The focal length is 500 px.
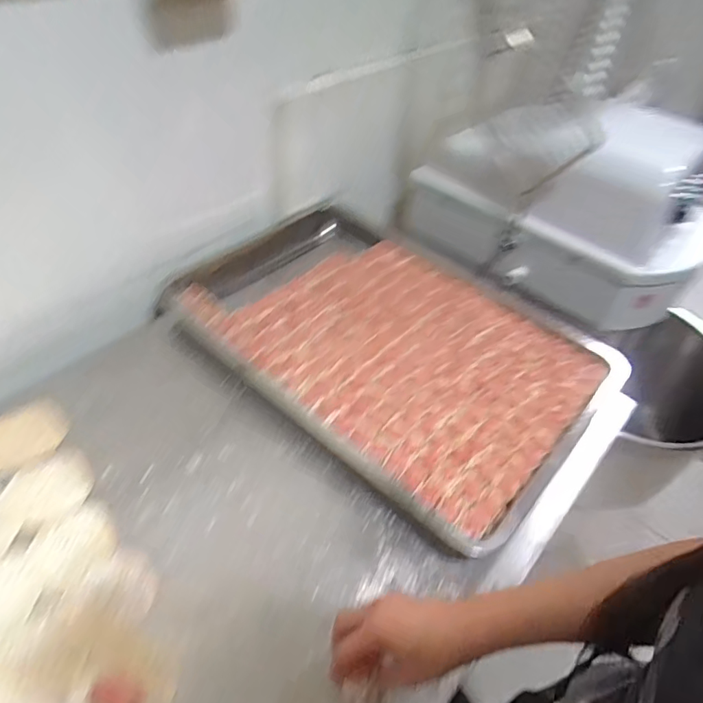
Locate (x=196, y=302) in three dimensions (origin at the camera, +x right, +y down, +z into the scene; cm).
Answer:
(-22.5, -7.1, 72.7)

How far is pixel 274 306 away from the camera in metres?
0.757

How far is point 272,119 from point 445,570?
641mm

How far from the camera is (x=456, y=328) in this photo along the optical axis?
0.742 metres

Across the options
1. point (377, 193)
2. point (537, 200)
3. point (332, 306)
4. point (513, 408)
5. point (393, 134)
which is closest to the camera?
point (513, 408)

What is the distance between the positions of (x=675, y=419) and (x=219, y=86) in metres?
1.219

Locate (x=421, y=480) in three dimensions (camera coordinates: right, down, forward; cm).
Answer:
(8.0, 14.6, 56.8)

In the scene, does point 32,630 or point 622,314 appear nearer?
point 32,630

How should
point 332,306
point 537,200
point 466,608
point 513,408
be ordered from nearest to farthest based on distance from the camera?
point 466,608, point 513,408, point 332,306, point 537,200

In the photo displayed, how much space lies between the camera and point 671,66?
3.185ft

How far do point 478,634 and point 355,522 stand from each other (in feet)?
0.644

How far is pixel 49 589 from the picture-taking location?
1.598ft

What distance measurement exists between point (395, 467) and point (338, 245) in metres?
0.485

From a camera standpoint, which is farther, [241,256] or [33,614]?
[241,256]

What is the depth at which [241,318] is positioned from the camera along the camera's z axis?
0.737m

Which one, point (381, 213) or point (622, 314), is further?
point (381, 213)

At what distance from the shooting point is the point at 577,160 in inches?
28.94

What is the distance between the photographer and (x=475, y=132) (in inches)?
32.68

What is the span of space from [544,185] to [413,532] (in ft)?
1.895

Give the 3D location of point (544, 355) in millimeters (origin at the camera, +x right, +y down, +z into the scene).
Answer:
(272, 5, 709)

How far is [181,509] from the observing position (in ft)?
1.832

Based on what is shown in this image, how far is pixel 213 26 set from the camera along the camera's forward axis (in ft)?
2.052

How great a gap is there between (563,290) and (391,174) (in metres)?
0.571
